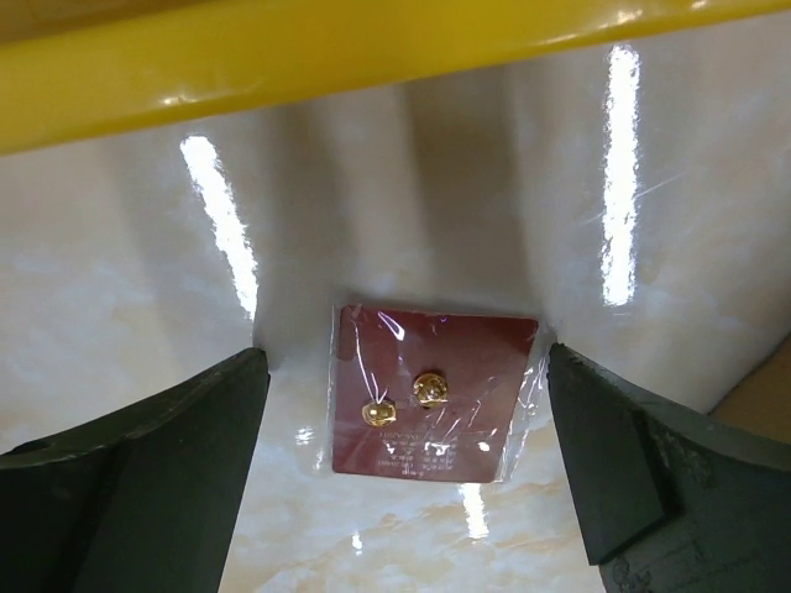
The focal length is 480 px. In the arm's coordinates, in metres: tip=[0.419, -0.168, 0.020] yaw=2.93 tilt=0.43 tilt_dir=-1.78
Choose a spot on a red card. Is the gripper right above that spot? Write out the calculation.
Red card: pixel (430, 393)
Going straight down, the gripper lands at: (404, 359)
Error right in the picture ~ 0.008 m
Error up in the picture ~ -0.013 m
Picture right, in the arm's axes = (cos(yaw), sin(yaw)) = (cos(2.93), sin(2.93)) = (-0.978, 0.210)
Picture up, in the arm's axes = (-sin(yaw), cos(yaw)) = (-0.210, -0.978)
Move = error right * picture right + error up * picture up = 0.008 * (-0.978, 0.210) + (-0.013) * (-0.210, -0.978) = (-0.005, 0.014) m
Goal = tip + move = (0.419, -0.168) + (-0.005, 0.014) = (0.414, -0.154) m
Distance to move = sqrt((-0.005)**2 + 0.014**2) = 0.015 m
Lined up (within 0.02 m)? 0.015 < 0.02, so yes
